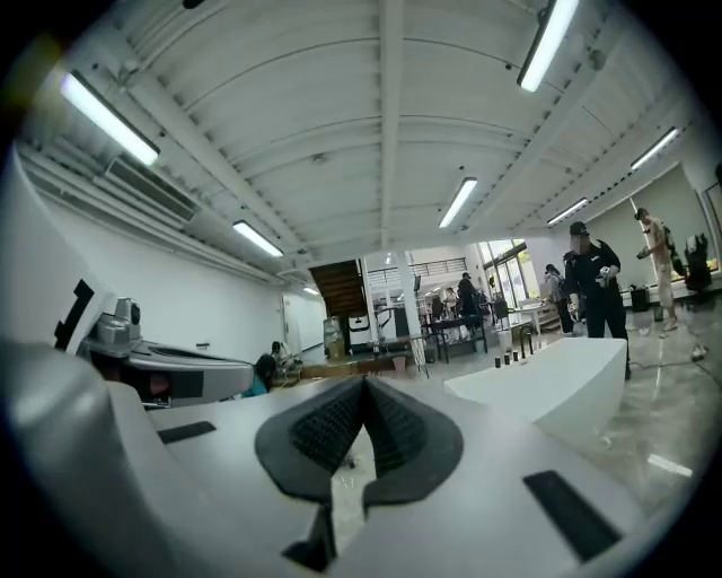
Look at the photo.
Tell me the distance between the surface at (408, 218) and the surface at (406, 270). Use metres. 1.18 m
Tell me the distance between the surface at (498, 216) and the surface at (315, 226). Use metres. 3.61 m
Tell me the distance between the surface at (389, 308) and the surface at (280, 364). Use metres. 2.86 m
What's the z-distance of the surface at (280, 364) from the camera (metres)? 3.44 m
